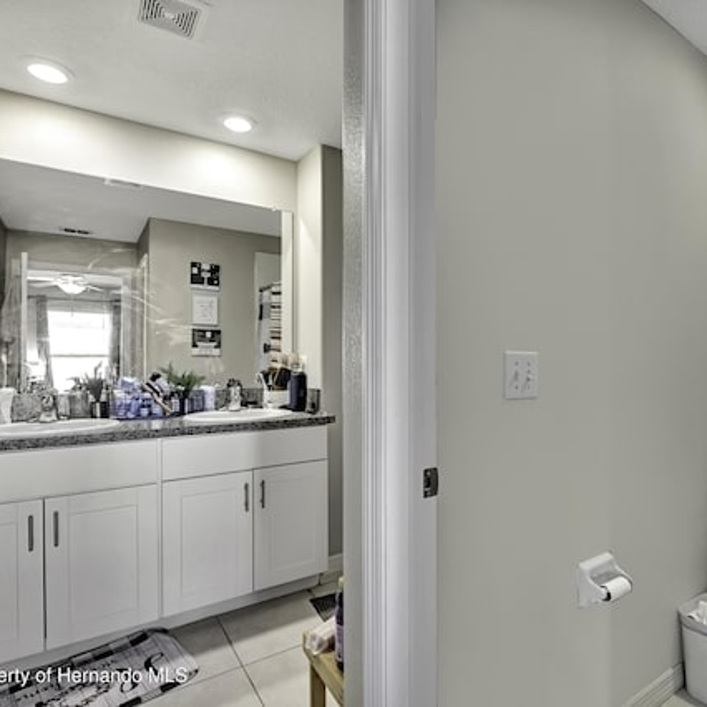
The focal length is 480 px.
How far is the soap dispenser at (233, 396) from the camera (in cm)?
273.4
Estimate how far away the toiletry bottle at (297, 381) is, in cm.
276.4
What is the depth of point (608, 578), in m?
1.345
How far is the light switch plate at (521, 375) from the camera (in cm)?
121.2
